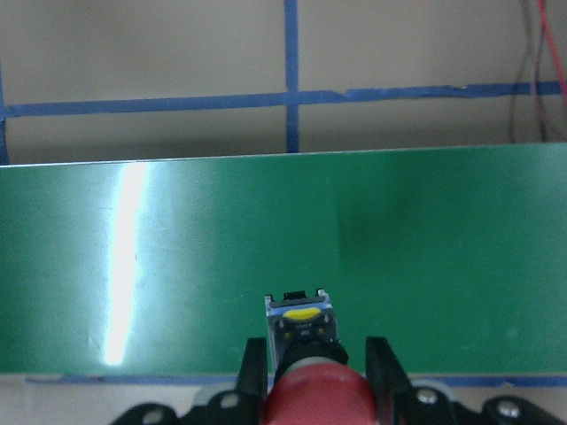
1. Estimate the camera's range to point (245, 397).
Approx. 11.3 centimeters.
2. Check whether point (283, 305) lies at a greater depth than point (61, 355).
No.
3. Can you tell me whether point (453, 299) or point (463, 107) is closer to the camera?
Point (453, 299).
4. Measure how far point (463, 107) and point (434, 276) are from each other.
Approx. 13.7 centimeters.
